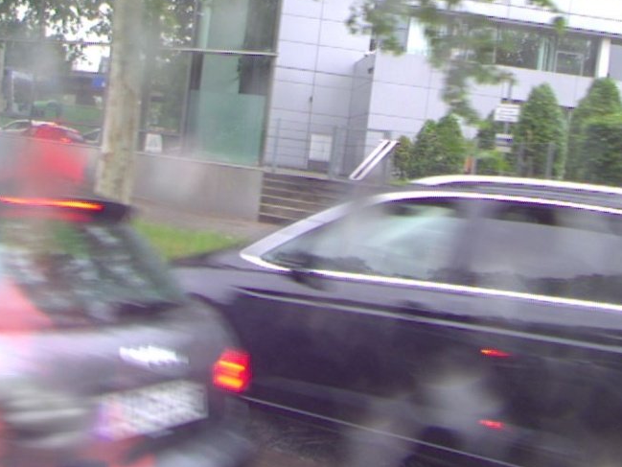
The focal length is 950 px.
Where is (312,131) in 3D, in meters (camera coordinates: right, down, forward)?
(0.06, -4.69, 44.95)

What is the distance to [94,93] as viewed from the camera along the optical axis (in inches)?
926

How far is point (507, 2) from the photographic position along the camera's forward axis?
10.6 metres

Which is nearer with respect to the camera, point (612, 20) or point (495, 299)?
point (495, 299)

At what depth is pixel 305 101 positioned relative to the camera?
44766mm

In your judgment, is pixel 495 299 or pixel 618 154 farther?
pixel 618 154

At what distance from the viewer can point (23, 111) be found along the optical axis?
2489 cm

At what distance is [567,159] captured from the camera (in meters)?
19.1

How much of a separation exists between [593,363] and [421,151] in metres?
30.4

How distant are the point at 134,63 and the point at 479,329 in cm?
768

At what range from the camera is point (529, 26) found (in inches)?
1804

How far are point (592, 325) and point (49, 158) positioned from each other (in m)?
21.5

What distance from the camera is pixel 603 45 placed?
1835 inches

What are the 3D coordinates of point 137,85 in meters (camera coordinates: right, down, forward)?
(-2.13, -1.74, 11.45)

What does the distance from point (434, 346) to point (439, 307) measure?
191 millimetres

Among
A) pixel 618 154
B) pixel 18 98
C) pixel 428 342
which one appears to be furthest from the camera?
pixel 18 98

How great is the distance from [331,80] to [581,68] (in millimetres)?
12776

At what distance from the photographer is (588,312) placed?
4.57m

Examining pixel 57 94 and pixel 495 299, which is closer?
pixel 495 299

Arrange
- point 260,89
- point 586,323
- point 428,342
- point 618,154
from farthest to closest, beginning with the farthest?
point 260,89
point 618,154
point 428,342
point 586,323

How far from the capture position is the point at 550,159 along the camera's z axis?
70.9 feet

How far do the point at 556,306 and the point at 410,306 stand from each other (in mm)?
750

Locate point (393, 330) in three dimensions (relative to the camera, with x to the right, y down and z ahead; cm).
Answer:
(42, 47, 485)
